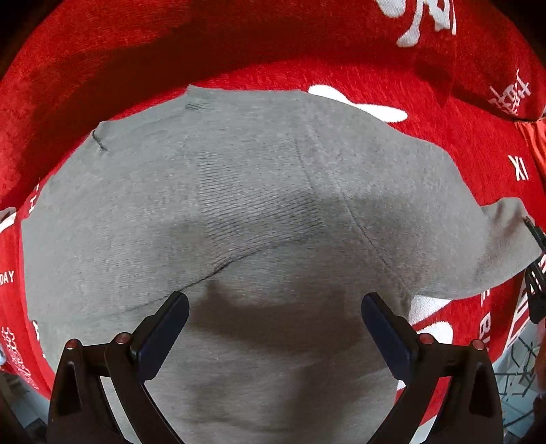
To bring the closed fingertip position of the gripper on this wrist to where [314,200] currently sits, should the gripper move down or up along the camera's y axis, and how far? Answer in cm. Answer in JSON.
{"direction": "up", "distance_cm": 6.2}

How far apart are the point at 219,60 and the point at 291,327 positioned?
27.4 cm

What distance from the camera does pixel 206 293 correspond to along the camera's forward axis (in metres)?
0.164

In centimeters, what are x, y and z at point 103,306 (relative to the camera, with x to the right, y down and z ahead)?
(-18.6, 8.0, 16.2)

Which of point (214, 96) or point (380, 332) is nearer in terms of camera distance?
point (380, 332)

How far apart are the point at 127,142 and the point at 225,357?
0.825ft

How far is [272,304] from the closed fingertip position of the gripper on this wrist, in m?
0.036

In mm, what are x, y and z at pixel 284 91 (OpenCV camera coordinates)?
(11, -151, 189)

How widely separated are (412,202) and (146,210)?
25.7 centimetres

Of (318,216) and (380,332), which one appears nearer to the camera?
(380,332)

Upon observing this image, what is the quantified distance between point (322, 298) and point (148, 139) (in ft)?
0.782

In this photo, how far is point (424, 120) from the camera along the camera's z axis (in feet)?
0.653

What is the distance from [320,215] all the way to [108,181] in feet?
0.777

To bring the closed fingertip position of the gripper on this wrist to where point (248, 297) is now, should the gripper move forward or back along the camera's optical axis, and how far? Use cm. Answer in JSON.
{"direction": "forward", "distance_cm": 3.1}

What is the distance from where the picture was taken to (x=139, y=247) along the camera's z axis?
0.559 ft

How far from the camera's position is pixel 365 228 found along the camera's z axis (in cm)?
17.0

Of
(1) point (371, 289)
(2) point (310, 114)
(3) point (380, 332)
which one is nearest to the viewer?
(3) point (380, 332)

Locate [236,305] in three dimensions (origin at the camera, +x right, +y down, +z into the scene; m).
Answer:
(-0.031, 0.059, 0.160)

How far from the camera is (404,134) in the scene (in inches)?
7.38

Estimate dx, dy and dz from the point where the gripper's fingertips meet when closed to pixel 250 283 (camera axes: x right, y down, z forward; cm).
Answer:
(-1.9, 0.6, 3.4)

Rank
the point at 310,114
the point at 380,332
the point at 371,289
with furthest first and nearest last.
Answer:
the point at 310,114 → the point at 371,289 → the point at 380,332

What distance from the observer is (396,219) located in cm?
16.9

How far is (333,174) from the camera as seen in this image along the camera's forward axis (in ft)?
0.581

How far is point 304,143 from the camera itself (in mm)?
182

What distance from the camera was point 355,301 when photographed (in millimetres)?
156

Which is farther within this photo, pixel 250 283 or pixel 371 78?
pixel 371 78

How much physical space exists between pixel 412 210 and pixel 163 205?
0.774ft
